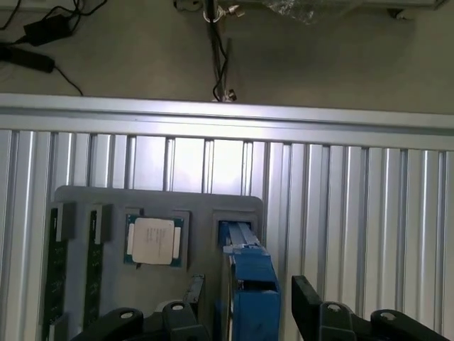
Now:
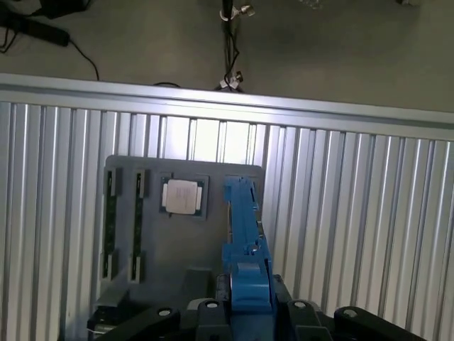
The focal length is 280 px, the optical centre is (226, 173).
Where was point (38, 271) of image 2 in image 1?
out of view
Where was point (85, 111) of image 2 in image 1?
[30, 133]
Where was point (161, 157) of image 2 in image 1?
[130, 187]
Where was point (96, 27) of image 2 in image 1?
[83, 52]
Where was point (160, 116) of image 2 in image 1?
[128, 135]
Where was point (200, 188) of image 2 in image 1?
[178, 229]
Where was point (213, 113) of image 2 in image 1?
[196, 129]
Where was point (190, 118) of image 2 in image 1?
[166, 138]
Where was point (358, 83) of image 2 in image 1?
[358, 100]
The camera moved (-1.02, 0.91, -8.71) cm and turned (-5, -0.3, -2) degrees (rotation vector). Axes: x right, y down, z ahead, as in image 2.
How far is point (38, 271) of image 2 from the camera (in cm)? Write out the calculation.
Same point in image 1: out of view, so can't triangulate
Depth ≈ 37.6 cm
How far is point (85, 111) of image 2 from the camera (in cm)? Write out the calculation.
Same point in image 1: (30, 133)
Lens distortion: small
Without the rotation = (30, 133) rotated by (5, 0.3, 2) degrees = (31, 101)
Shift in x = 31 - 85 = -54 px
Pixels from centre = 31 - 226 = -195 px
Depth = (focal length * move right - pixels from centre * move ahead) / shift = (280 * (-1.02) - (-195) * (-8.71)) / (-54) = (-285.6 - 1698.45) / (-54) = -1984.05 / (-54) = 36.7 cm
